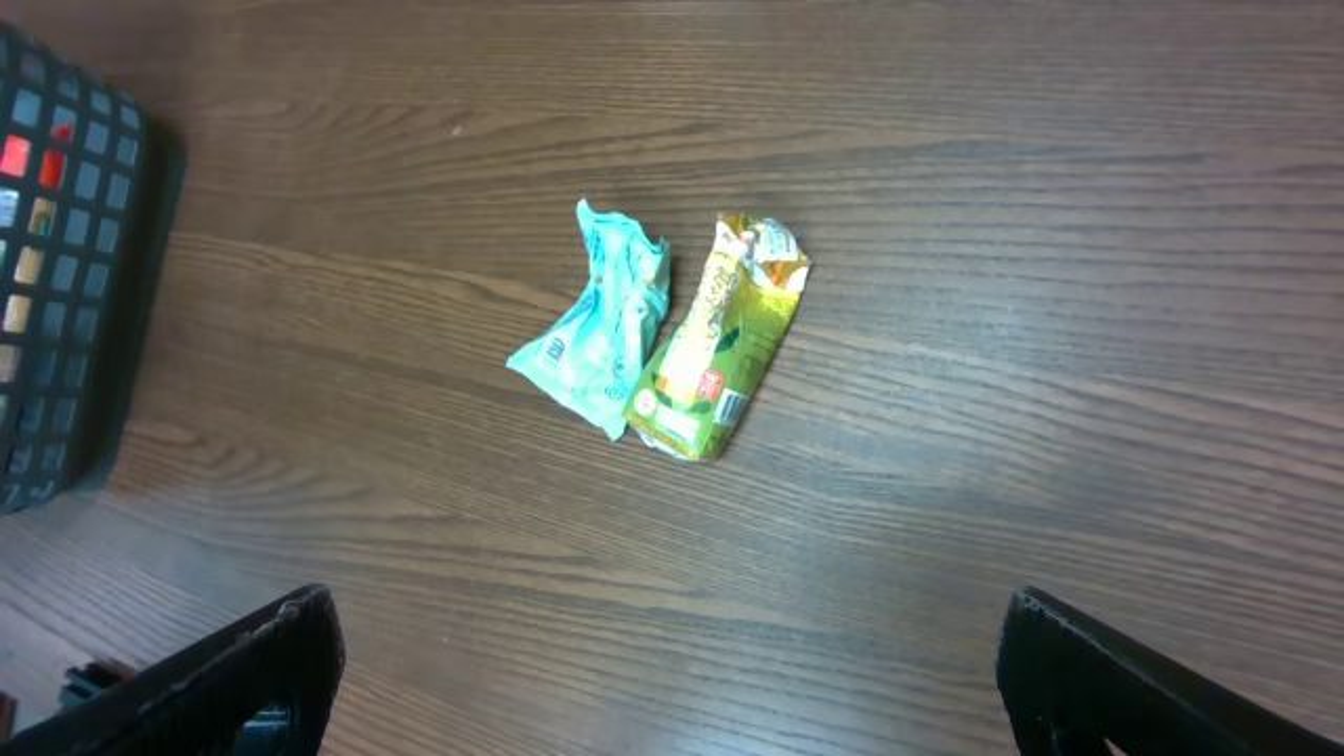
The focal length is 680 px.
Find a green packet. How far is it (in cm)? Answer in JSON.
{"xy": [698, 385], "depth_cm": 36.8}
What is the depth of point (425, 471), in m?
0.474
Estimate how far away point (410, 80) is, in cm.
52.0
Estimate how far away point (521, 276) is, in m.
0.466
